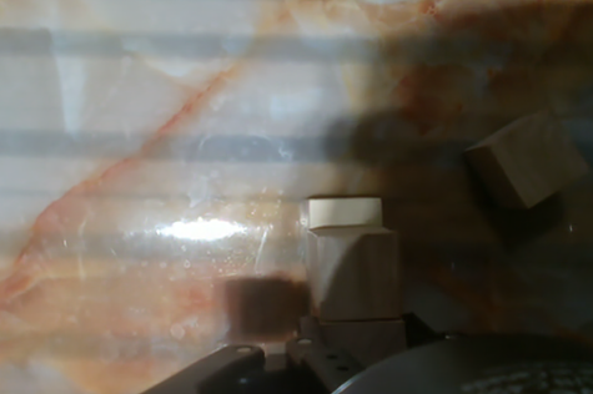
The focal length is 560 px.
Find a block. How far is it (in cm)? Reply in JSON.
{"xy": [526, 160], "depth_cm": 22.4}
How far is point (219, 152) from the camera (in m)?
0.254
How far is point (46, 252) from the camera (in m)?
0.254
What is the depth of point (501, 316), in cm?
25.4
